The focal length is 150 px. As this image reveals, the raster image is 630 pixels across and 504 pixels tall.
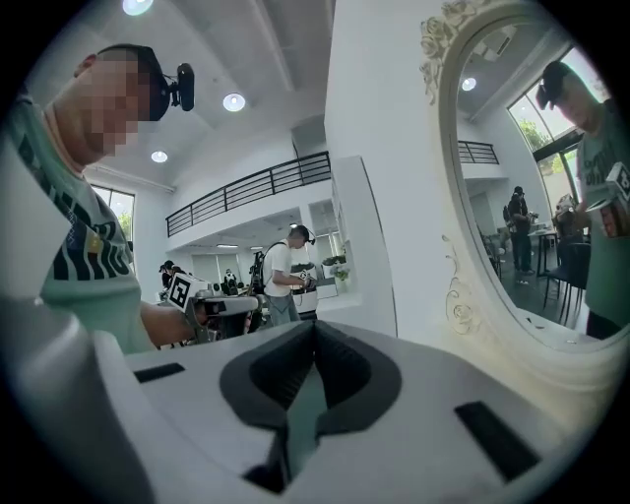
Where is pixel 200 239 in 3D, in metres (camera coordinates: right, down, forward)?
(-3.432, -0.326, 3.822)

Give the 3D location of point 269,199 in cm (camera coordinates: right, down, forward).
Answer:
(-109.5, -123.4, 339.4)

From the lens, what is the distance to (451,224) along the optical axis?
31.2 centimetres

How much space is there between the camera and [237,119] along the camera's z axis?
3210 millimetres

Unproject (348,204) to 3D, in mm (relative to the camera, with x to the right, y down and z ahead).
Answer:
(252, -342, 1056)

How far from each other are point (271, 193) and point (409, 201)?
3455 mm

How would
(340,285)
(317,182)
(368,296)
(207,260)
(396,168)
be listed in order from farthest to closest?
(207,260) > (317,182) > (340,285) > (368,296) > (396,168)

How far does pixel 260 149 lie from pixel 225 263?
4214mm

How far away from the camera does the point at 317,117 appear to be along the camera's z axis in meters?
3.28

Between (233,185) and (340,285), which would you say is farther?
(233,185)

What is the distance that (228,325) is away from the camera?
10.54 inches

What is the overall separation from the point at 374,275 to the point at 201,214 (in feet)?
15.69

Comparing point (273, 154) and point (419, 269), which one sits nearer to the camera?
point (419, 269)

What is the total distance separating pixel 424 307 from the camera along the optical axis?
546mm

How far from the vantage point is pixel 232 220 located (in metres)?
3.54

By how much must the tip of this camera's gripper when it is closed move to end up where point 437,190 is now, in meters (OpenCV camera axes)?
(0.361, -0.227, 0.234)

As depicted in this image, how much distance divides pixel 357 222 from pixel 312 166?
115.83 inches

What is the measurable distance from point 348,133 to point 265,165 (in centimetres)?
297.6

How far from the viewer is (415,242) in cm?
56.3

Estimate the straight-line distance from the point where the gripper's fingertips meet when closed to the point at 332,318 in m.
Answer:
1.10

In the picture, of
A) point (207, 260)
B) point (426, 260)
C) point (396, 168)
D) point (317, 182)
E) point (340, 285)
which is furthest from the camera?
point (207, 260)

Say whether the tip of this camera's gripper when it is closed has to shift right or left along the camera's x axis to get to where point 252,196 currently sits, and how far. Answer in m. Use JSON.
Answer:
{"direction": "left", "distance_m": 1.566}

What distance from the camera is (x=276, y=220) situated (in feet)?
12.46

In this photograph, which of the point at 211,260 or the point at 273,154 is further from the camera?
the point at 211,260

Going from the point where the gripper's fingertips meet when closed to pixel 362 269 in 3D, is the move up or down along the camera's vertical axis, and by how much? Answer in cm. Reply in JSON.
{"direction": "down", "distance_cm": 8.2}

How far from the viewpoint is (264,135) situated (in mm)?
3354

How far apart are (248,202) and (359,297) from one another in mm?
3467
